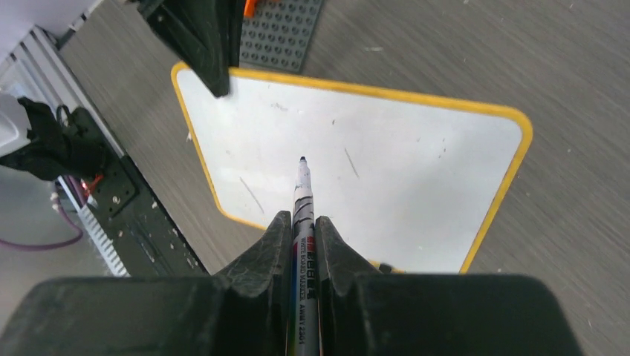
Measured from the camera, the farther of the surface at [284, 280] and the board near [401, 170] is the board near [401, 170].
From where the picture was taken, the surface at [347, 27] is about 434 millimeters away.
As the crow flies, the surface at [284, 280] to the whiteboard marker near [302, 200] is 60 millimeters.
From the camera's viewpoint, the closer of the surface at [207, 233] and the whiteboard marker near [302, 200] is the whiteboard marker near [302, 200].
Measured point to point, the surface at [154, 270] and the board near [401, 170] are 399 millimeters apart.
The surface at [362, 176] has a depth from the camera of 279 millimeters.
